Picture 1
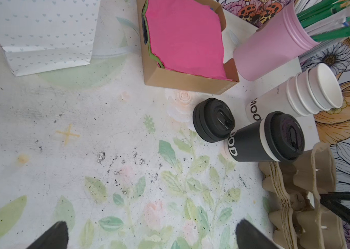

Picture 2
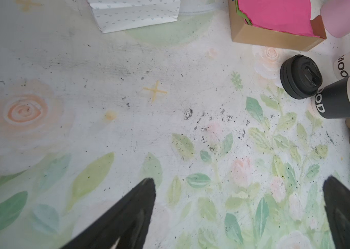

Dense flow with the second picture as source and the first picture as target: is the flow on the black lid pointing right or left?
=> left
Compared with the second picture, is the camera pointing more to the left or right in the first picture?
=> right
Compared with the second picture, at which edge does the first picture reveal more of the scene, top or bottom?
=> top
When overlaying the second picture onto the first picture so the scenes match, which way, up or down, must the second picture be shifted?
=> down
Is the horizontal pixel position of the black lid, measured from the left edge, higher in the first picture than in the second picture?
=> no
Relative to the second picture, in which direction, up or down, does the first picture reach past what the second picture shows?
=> up
